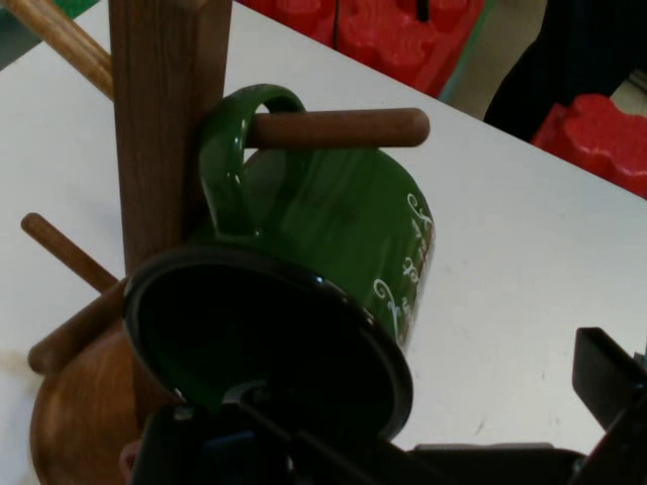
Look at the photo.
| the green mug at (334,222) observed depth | 7 inches. |
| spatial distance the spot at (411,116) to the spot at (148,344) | 5 inches. |
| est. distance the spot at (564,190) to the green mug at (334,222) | 19 inches. |
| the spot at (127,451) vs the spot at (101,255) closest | The spot at (127,451). |
